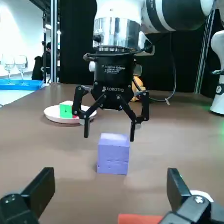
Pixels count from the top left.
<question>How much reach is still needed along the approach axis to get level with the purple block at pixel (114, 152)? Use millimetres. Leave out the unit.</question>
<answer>194</answer>
